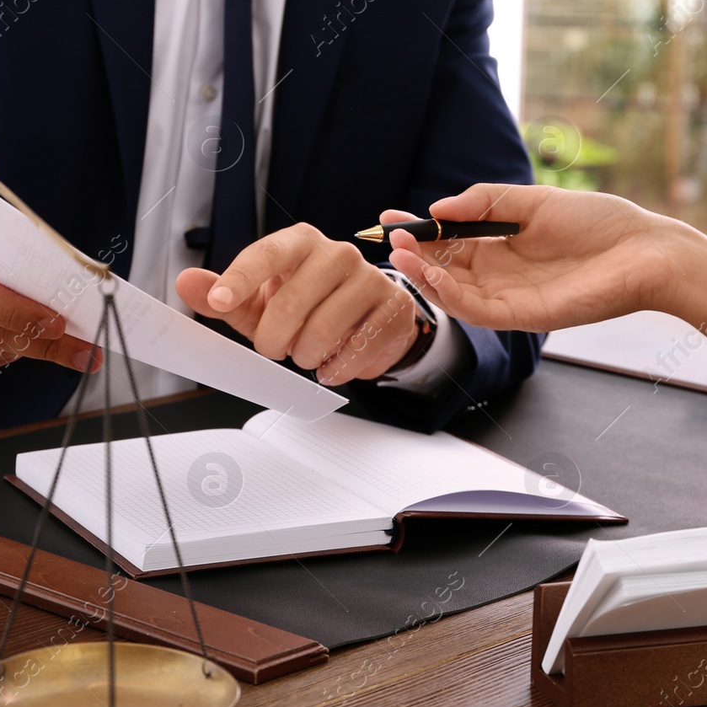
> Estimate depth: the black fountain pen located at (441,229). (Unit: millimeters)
about 979 mm
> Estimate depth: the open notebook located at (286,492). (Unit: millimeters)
about 907 mm
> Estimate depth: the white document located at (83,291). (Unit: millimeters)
about 768 mm
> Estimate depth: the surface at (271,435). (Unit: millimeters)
about 998 mm
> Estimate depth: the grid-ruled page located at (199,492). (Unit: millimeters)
about 904 mm
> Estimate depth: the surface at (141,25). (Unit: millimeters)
about 1246 mm
